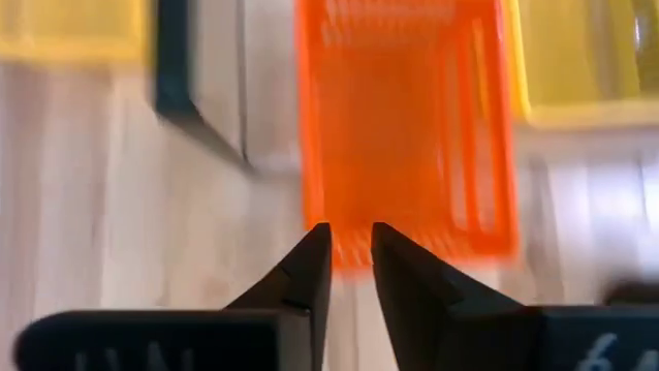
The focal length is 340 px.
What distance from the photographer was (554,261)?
0.927ft

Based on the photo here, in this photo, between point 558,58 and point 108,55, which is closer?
point 108,55

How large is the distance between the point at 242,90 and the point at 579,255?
0.310 metres

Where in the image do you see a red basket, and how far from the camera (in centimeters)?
(401, 114), 23.2 centimeters

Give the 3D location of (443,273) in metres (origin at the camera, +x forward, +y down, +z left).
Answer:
(0.071, 0.019, -0.024)

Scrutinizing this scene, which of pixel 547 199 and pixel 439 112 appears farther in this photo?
pixel 547 199

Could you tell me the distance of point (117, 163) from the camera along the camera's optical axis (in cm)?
24.7

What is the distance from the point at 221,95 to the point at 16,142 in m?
0.158

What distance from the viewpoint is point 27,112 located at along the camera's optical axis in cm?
24.2

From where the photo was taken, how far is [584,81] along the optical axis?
26.4 cm

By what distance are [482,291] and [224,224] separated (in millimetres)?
218

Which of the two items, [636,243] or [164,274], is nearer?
[164,274]

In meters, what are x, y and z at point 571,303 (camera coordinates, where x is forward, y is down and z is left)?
(0.282, 0.099, -0.204)

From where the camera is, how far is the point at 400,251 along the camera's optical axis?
0.083 meters

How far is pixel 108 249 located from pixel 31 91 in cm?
12.9

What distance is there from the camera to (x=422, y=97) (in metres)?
0.232

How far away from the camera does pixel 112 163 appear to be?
0.247 meters

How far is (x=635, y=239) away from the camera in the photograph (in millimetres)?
293
